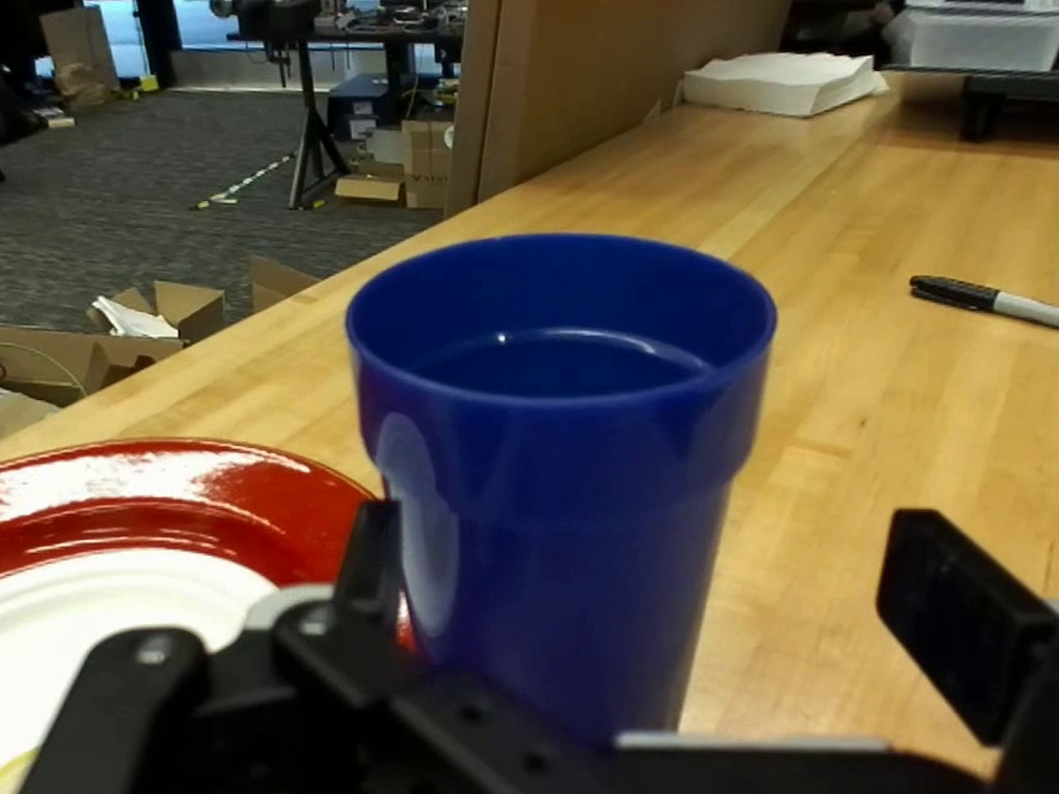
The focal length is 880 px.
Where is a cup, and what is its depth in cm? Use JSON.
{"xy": [565, 542], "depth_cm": 16.5}
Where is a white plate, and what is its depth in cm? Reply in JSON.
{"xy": [13, 625], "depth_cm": 29.7}
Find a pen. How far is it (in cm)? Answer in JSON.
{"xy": [1036, 313], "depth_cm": 52.4}
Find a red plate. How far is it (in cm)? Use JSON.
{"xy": [300, 495], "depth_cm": 34.6}
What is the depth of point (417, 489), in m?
0.17
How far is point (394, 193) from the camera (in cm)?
421.0
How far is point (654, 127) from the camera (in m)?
1.06
